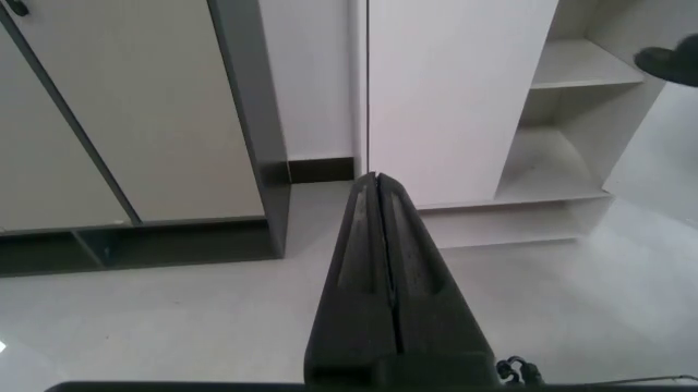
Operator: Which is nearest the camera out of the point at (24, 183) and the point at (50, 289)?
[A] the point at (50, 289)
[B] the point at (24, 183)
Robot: B
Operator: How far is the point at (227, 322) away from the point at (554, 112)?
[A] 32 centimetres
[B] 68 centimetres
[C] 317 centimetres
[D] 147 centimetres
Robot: B
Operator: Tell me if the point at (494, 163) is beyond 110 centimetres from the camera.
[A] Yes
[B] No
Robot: B
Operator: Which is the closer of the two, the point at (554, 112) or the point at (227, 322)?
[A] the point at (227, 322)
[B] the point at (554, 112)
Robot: A
